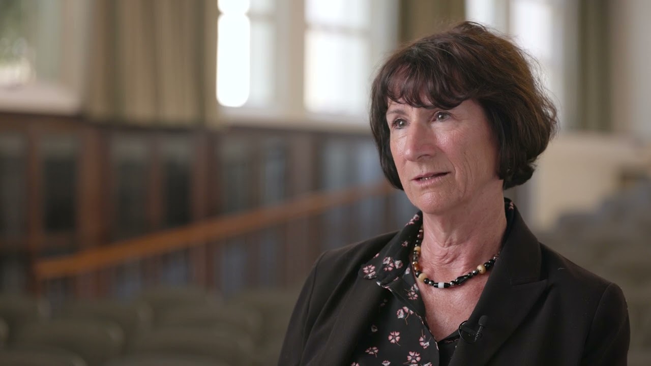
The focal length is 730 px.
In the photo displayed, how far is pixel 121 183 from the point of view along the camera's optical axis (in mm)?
6168

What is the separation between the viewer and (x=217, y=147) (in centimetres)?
669

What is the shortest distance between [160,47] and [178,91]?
398 mm

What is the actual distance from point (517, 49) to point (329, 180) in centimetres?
619

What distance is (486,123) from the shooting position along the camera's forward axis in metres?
1.32

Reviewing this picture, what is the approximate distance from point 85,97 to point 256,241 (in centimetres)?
195

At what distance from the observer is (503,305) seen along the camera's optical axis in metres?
1.26

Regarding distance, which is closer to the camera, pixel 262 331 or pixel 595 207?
pixel 262 331

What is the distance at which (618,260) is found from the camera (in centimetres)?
411

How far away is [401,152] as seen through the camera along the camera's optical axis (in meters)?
1.36

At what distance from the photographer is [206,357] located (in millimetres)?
2895

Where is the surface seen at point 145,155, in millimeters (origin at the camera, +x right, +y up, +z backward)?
(-1547, 238, -6293)

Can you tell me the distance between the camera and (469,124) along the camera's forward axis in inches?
51.5

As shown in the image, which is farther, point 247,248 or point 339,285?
point 247,248

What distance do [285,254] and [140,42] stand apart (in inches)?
87.7

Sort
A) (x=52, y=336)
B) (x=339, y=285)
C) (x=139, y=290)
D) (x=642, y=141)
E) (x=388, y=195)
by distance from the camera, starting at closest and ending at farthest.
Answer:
(x=339, y=285), (x=52, y=336), (x=139, y=290), (x=388, y=195), (x=642, y=141)

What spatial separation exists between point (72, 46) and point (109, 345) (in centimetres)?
369

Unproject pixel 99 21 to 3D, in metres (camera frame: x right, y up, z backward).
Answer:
(-1.84, 1.31, -5.96)

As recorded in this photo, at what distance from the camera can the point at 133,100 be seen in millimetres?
6000

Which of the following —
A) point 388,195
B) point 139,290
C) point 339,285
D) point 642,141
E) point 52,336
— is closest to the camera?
point 339,285

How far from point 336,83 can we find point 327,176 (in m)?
1.01

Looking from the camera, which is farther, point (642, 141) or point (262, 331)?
point (642, 141)

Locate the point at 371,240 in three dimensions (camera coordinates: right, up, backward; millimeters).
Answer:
(96, -120, -1540)
